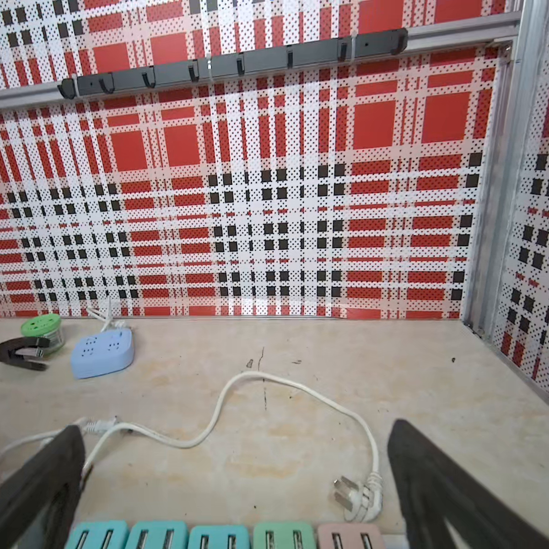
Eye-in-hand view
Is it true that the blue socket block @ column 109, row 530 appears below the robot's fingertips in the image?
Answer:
yes
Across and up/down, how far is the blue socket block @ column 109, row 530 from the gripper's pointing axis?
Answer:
8.5 centimetres left, then 16.4 centimetres down
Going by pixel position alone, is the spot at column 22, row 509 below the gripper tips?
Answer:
yes
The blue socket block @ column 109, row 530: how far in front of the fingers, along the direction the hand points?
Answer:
5.4 centimetres
